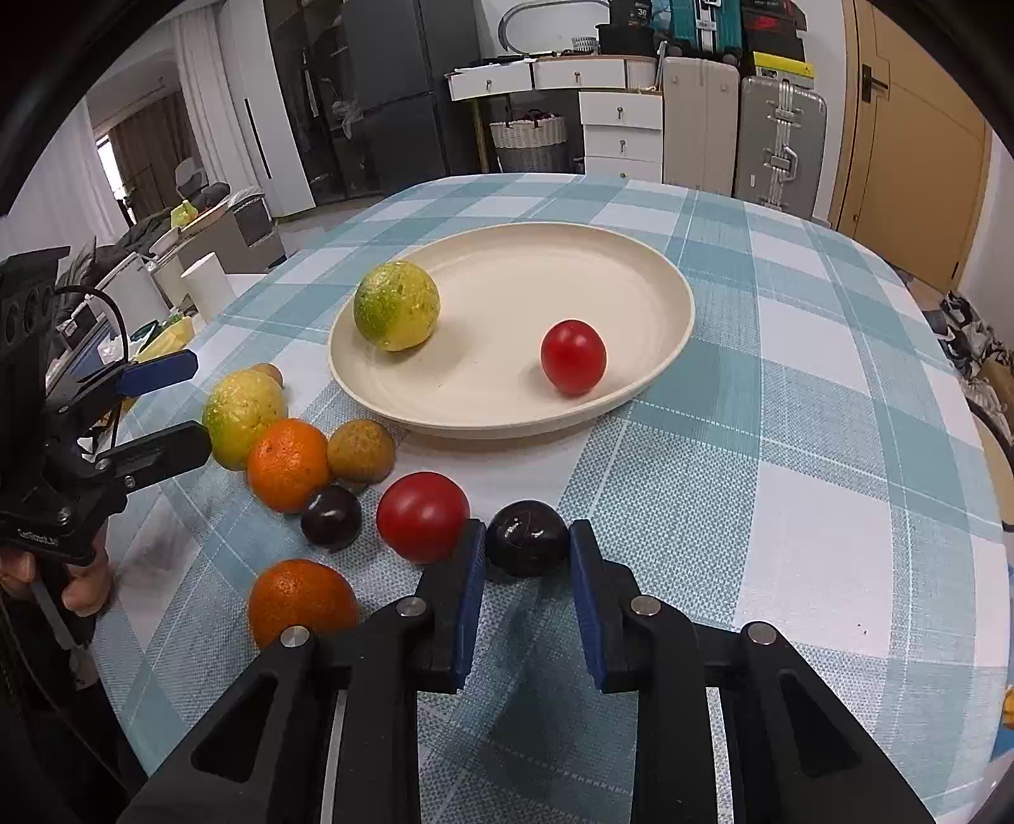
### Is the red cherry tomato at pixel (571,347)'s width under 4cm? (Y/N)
Y

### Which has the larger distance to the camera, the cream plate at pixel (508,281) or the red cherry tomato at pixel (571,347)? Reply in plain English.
From the camera's viewpoint, the farther of the cream plate at pixel (508,281) and the red cherry tomato at pixel (571,347) is the cream plate.

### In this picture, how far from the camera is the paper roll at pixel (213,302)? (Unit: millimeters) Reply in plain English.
From the viewpoint of this photo, the paper roll at pixel (213,302) is 488mm away.

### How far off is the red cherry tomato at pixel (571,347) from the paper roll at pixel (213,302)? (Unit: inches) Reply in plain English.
Straight-line distance, the paper roll at pixel (213,302) to the red cherry tomato at pixel (571,347): 27.0in.

